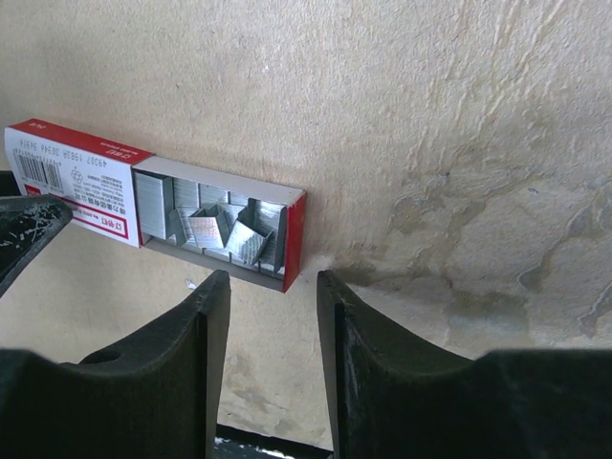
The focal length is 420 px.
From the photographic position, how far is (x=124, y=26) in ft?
0.46

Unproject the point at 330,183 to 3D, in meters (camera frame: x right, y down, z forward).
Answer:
(0.008, -0.015, 0.139)

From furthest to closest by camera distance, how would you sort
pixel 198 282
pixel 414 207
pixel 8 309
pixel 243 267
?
pixel 8 309 → pixel 198 282 → pixel 243 267 → pixel 414 207

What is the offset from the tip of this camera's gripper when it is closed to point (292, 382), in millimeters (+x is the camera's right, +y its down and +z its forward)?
(5, 54, 44)

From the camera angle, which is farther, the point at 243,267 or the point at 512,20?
the point at 243,267

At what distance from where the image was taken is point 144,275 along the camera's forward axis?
0.652 ft

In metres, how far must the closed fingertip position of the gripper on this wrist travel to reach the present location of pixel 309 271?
0.02

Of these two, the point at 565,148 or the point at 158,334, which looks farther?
the point at 565,148

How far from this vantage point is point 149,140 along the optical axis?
159 millimetres

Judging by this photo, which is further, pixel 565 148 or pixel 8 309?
pixel 8 309

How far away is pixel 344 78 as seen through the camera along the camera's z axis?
0.12 metres

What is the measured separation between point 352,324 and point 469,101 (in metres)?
0.07

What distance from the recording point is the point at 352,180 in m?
0.14

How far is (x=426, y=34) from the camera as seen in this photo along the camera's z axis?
0.358 ft

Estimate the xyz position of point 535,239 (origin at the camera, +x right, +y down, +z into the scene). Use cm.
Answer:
(6.5, 0.3, 12.3)

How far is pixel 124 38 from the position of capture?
142mm

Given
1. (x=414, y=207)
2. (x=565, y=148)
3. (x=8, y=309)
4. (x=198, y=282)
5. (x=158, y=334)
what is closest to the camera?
(x=158, y=334)

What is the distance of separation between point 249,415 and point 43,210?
0.14 m

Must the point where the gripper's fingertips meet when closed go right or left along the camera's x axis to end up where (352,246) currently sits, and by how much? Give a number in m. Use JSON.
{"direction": "right", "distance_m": 0.028}

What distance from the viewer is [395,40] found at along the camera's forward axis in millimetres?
112

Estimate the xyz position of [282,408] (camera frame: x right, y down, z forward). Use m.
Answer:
(-0.012, 0.089, 0.205)

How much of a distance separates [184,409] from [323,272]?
0.08 metres

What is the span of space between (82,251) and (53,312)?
7.5cm

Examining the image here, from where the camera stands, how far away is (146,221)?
0.16 m

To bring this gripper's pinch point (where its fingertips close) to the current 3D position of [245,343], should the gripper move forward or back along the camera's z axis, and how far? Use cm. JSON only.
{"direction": "forward", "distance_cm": 4.4}

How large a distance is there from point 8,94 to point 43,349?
0.19 metres

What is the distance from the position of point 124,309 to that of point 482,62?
20.0 cm
